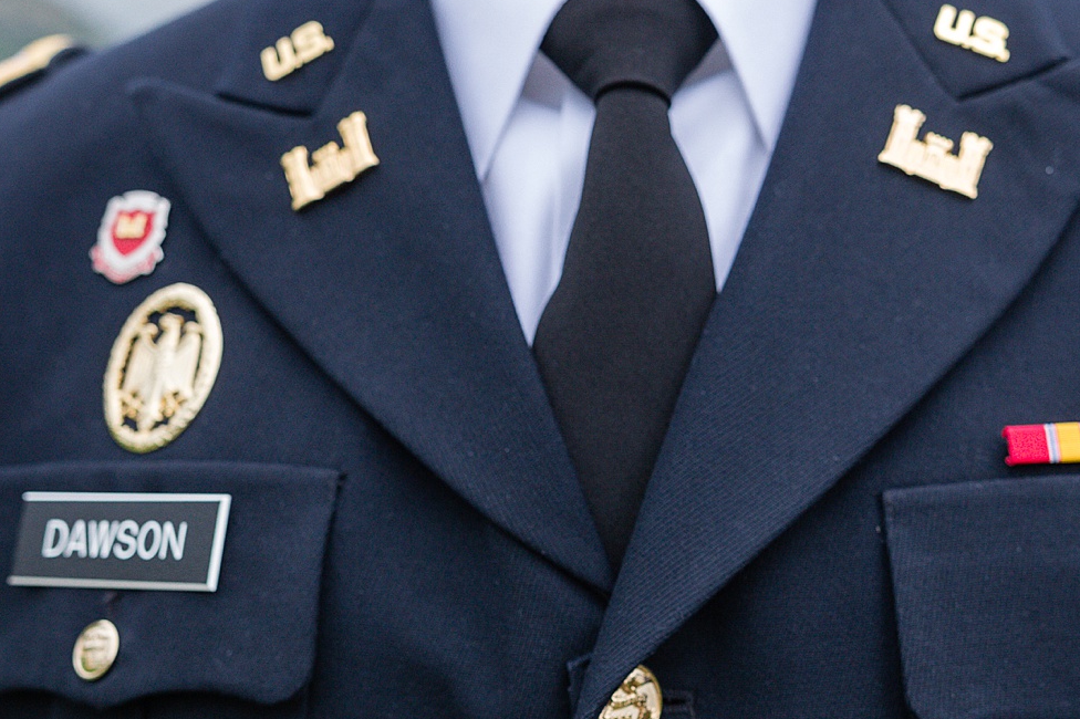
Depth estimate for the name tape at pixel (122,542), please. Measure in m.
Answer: 0.525 meters
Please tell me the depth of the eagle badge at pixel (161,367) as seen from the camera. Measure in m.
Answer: 0.539 meters
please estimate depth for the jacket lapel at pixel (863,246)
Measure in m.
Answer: 0.508 meters
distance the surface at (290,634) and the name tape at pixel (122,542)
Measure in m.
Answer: 0.077 meters
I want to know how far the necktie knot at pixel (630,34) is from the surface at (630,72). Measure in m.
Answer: 0.015 meters
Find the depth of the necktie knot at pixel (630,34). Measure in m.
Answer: 0.521 meters
